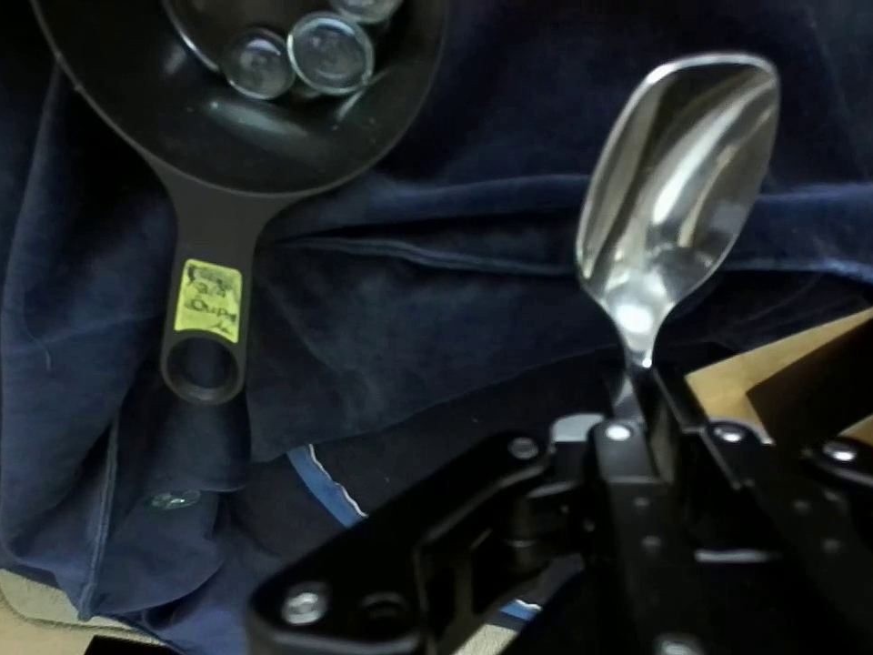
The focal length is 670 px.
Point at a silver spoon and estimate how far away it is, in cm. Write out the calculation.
Pixel: (683, 162)
Opposite edges: (612, 320), (734, 54)
Size in pixels = sqrt((734 - 612)^2 + (320 - 54)^2) = 293 px
True size: about 6.3 cm
Distance = focal length * true size / size in pixels = 670 * 6.3 / 293 = 14.4 cm
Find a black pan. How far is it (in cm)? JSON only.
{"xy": [242, 156], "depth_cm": 16.1}
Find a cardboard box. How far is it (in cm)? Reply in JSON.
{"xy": [853, 378], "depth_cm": 18.7}
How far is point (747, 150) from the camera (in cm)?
14.6
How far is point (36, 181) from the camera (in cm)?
16.8
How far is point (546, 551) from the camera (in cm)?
12.4
